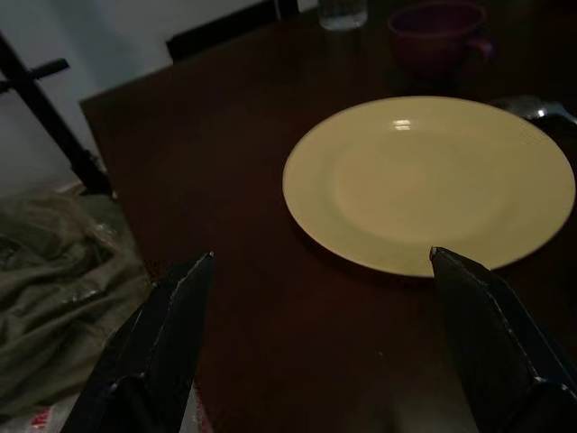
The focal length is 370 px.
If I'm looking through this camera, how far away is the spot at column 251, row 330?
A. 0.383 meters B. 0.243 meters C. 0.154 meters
B
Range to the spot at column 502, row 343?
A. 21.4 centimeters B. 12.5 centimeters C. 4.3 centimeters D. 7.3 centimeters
D
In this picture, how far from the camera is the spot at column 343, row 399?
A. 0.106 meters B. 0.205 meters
B
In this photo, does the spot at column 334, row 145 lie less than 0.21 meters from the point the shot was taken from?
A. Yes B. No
B
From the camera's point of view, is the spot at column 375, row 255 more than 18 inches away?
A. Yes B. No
B
